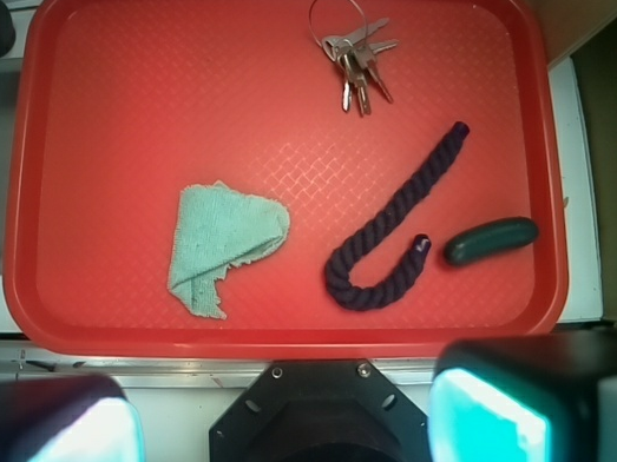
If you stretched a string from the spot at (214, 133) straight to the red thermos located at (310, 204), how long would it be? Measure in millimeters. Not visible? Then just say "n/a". n/a
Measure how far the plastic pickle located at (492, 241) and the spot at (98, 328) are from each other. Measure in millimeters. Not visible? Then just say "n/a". 302
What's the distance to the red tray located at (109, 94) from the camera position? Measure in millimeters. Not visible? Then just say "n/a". 303
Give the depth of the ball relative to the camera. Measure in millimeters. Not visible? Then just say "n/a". n/a
